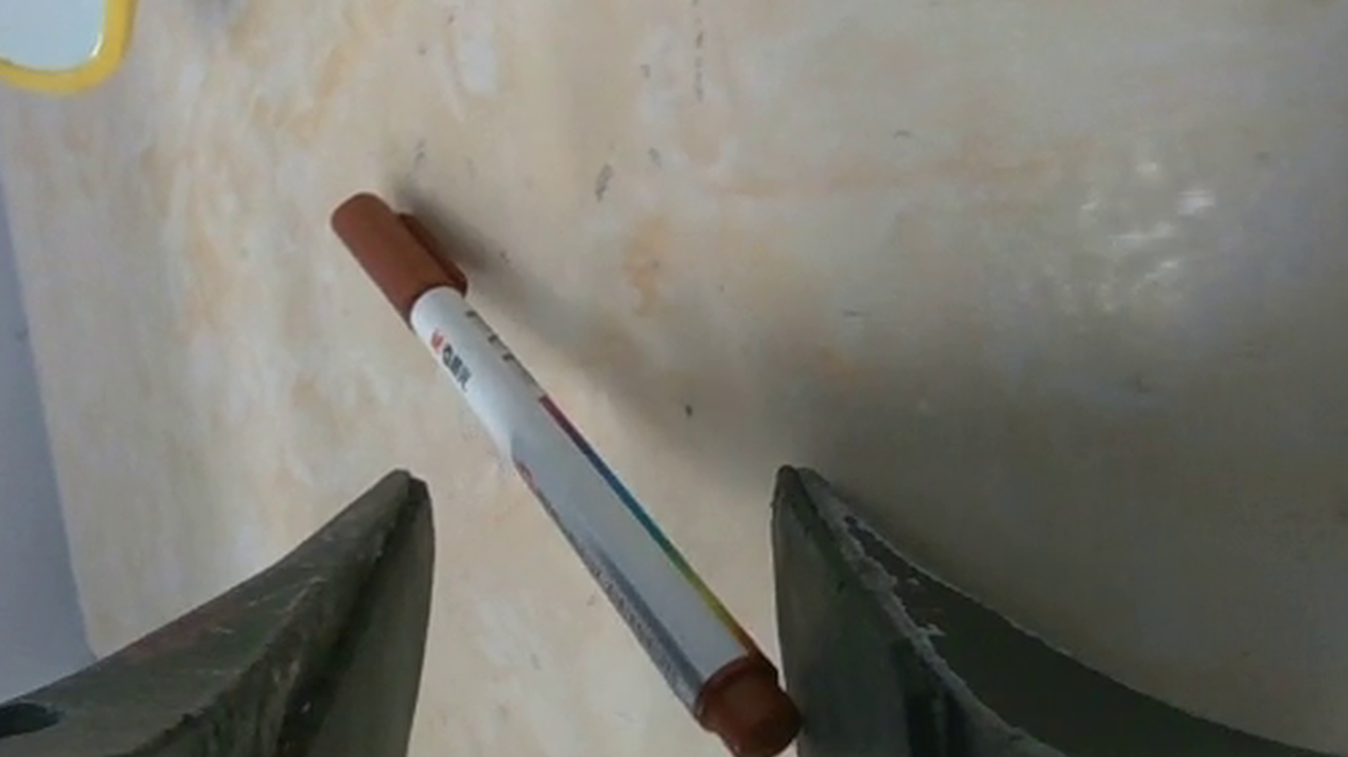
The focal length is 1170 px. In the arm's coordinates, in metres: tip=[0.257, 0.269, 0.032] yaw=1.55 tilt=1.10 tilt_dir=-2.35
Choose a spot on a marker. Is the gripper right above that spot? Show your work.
Marker: at (711, 663)
Going straight down, the gripper lands at: (608, 492)
Error right in the image ≈ 0.023 m
Error up in the image ≈ -0.014 m
Image right, in the arm's axes = (cos(yaw), sin(yaw)) = (cos(1.55), sin(1.55)) = (0.021, 1.000)
Image up, in the arm's axes = (-sin(yaw), cos(yaw)) = (-1.000, 0.021)
Move = error right × image right + error up × image up = 0.023 × (0.021, 1.000) + (-0.014) × (-1.000, 0.021) = (0.014, 0.023) m
New position = tip + move = (0.257, 0.269) + (0.014, 0.023) = (0.271, 0.292) m
Length of the move = √(0.014² + 0.023²) = 0.027 m
Lined up (within 0.02 m)? 0.027 ≥ 0.02, so no
